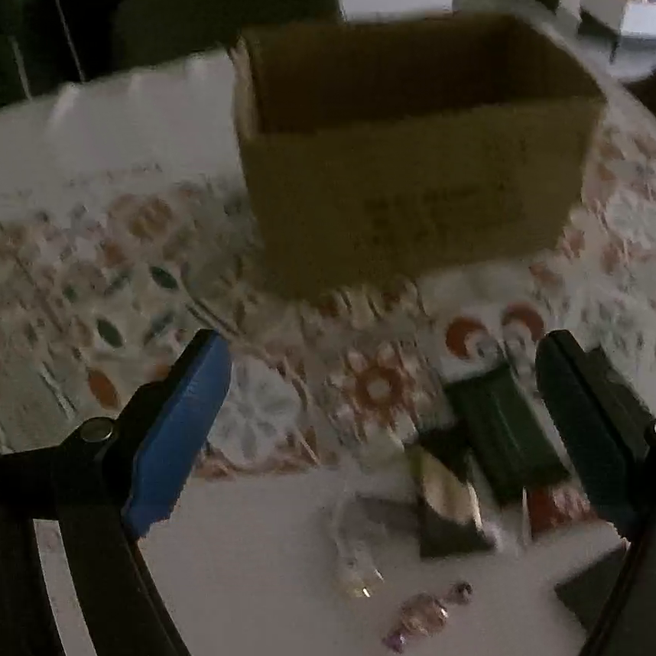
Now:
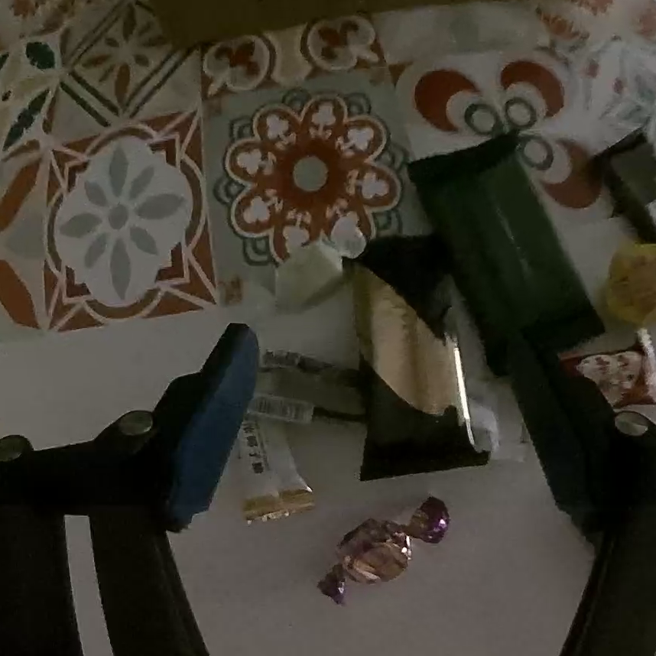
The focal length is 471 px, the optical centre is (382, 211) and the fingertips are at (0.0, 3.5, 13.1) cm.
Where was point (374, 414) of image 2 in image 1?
[425, 526]
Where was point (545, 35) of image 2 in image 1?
[533, 284]
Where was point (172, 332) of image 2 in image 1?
[288, 484]
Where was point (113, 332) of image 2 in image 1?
[243, 483]
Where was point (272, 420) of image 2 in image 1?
[359, 533]
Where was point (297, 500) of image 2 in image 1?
[374, 583]
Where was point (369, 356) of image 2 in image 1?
[421, 492]
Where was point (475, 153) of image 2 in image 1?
[484, 375]
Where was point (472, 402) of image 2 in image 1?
[484, 520]
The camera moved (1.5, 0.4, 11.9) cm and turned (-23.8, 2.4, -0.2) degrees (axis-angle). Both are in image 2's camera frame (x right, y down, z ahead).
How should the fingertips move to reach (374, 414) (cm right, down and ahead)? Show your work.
Same point in image 1: (425, 526)
Lens distortion: too large to triangulate
Depth ≈ 13.8 cm
Right of the camera ≈ -0.3 cm
Down from the camera ≈ 6.3 cm
From the fingertips = (right, down, depth) - fingertips = (-0.3, 6.3, 13.8) - (0.0, 3.5, 13.1) = (-0.3, 2.8, 0.7) cm
Between the fingers? no
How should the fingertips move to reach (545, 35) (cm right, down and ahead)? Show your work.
Same point in image 1: (533, 284)
Lens distortion: too large to triangulate
Depth ≈ 22.9 cm
Right of the camera ≈ 8.7 cm
Down from the camera ≈ -9.4 cm
From the fingertips = (right, down, depth) - fingertips = (8.7, -9.4, 22.9) - (0.0, 3.5, 13.1) = (8.7, -12.9, 9.8) cm
Between the fingers? no
